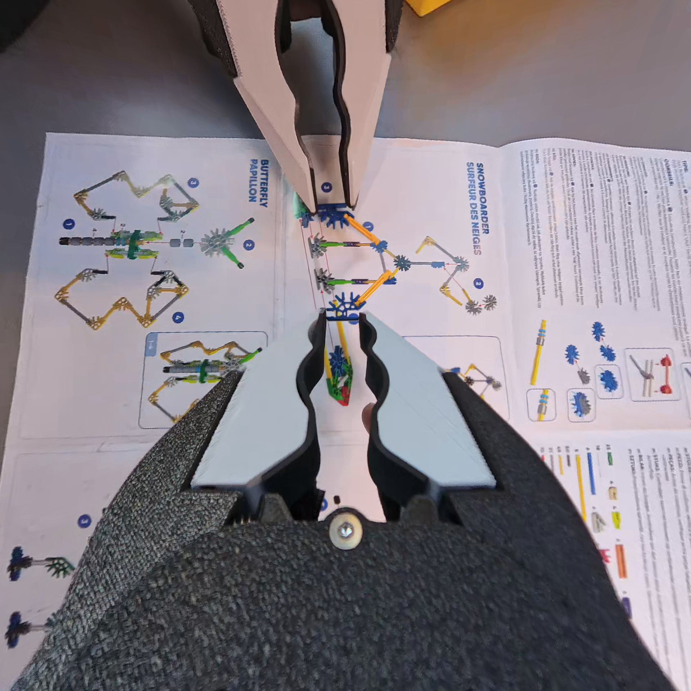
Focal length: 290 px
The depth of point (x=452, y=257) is 7 in.
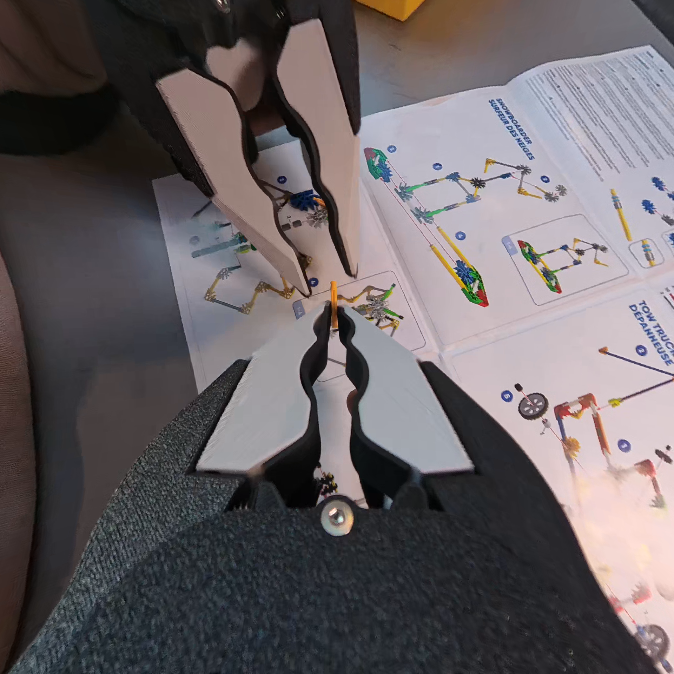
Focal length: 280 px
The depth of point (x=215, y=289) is 7 in.
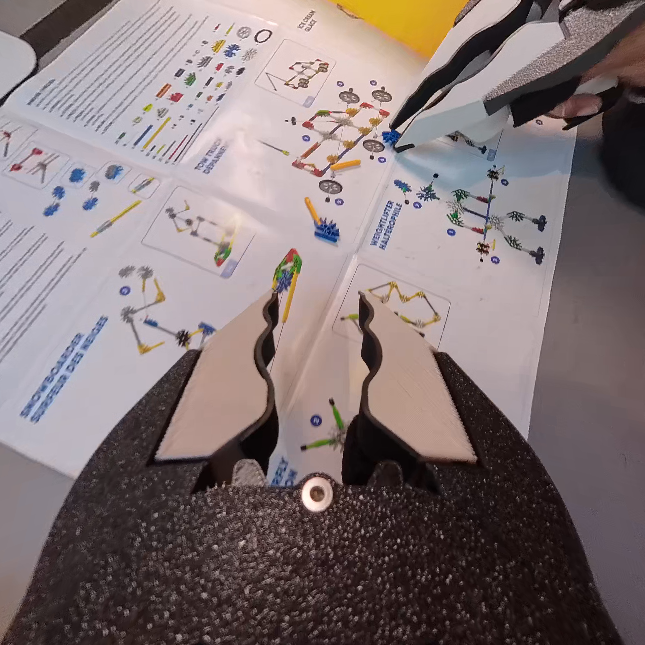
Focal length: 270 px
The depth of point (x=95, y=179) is 8 in.
